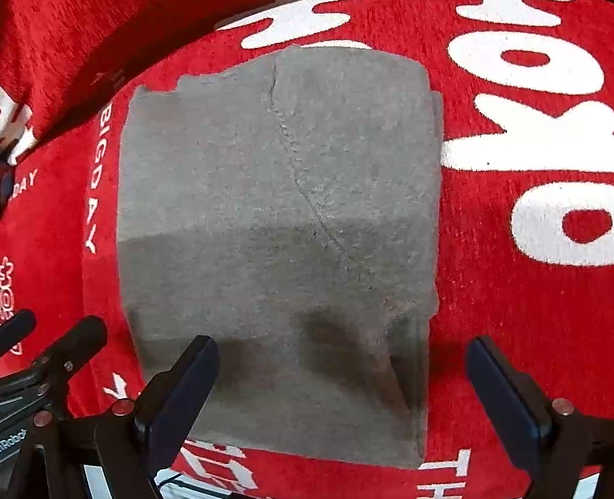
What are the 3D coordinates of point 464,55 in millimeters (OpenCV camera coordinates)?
(119, -154, 201)

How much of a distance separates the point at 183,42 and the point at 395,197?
32.1 cm

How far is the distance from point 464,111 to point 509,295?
5.23 inches

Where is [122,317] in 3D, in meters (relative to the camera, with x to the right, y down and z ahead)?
(-0.189, 0.068, 0.289)

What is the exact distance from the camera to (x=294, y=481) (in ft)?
0.769

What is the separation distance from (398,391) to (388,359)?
0.019 metres

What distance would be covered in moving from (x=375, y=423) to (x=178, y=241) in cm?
16.0

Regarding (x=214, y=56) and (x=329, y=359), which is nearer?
(x=329, y=359)

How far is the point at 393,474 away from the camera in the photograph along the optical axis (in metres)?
0.208

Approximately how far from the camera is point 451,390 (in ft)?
0.628

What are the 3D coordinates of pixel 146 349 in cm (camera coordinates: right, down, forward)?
(-12.0, 7.3, 21.2)

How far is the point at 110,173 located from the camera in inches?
12.60

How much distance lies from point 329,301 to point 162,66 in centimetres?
33.3

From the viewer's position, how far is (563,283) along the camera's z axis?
0.166 metres

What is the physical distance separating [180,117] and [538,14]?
32.8cm

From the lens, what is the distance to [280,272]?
0.588 feet

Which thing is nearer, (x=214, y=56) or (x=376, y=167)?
(x=376, y=167)

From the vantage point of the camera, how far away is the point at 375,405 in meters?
0.159

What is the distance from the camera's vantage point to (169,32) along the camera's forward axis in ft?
0.918

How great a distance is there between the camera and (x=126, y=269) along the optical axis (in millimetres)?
213
